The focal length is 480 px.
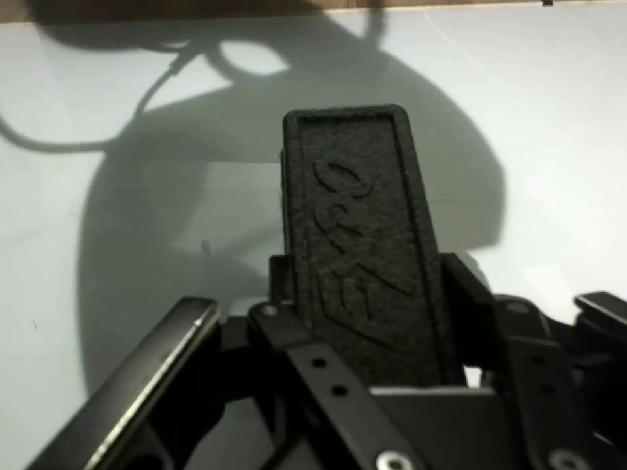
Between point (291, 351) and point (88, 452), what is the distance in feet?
0.133

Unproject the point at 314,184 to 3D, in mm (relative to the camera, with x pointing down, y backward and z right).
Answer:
(-19, -177, 0)

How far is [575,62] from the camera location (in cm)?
52.2

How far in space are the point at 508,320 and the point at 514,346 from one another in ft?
0.070

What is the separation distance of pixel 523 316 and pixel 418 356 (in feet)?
0.106

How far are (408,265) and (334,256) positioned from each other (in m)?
0.025

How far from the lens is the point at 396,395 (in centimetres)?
9.6

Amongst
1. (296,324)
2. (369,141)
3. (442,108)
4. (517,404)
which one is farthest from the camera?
(442,108)

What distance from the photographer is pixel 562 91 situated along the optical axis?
0.528 metres

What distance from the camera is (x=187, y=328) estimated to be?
0.360ft

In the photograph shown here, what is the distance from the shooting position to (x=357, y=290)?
0.154 meters

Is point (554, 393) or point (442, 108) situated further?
point (442, 108)

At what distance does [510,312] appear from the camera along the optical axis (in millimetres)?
127

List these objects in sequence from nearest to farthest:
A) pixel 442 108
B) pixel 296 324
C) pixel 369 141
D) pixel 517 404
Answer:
1. pixel 517 404
2. pixel 296 324
3. pixel 369 141
4. pixel 442 108

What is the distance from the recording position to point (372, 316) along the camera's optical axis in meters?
0.149

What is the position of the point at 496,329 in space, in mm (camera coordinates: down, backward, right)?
(23, -121, 45)

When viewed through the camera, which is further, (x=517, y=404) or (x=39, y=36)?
(x=39, y=36)

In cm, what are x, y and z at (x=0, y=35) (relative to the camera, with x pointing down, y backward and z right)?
(-23.0, -52.9, -35.9)

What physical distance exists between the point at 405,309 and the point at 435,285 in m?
0.013

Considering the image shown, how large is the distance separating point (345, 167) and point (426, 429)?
0.366ft

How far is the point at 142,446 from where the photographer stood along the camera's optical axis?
79mm

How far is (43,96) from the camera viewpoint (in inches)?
20.59

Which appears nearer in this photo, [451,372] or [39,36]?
[451,372]
